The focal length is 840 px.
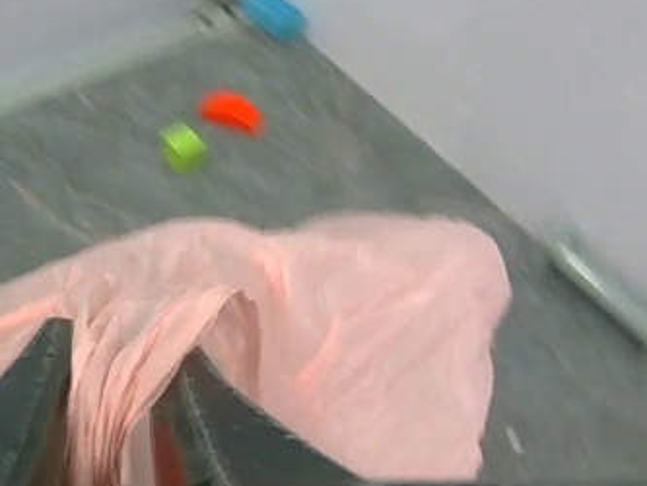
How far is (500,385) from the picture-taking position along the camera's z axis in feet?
2.069

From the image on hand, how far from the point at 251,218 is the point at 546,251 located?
0.748 ft

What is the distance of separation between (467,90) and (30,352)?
0.648m

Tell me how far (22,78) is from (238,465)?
73.1 centimetres

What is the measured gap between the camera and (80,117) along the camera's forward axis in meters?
0.721

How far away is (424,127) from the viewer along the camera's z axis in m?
0.780

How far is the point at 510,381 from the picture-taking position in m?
0.634

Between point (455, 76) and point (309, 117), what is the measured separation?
0.128 metres

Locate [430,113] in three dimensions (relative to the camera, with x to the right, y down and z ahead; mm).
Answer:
(87, -112, 767)

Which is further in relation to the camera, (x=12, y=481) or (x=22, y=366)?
(x=22, y=366)

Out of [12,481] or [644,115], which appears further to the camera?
[644,115]

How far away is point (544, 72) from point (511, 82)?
0.030 meters

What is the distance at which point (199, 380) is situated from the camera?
0.108m

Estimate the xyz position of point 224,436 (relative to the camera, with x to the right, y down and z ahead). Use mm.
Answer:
(-11, 21, 90)

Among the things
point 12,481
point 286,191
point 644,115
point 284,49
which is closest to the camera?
point 12,481

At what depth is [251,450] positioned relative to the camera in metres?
0.086

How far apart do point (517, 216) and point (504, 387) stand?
0.547ft

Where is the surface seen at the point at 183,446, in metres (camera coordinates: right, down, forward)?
(-0.015, 0.022, 0.089)

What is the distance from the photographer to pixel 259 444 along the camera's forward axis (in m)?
0.088

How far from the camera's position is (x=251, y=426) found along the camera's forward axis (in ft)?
0.307

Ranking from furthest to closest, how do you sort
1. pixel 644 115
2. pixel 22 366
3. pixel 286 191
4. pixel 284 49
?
pixel 284 49 > pixel 286 191 > pixel 644 115 > pixel 22 366

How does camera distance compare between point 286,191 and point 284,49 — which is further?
point 284,49

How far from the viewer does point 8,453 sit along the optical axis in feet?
0.261
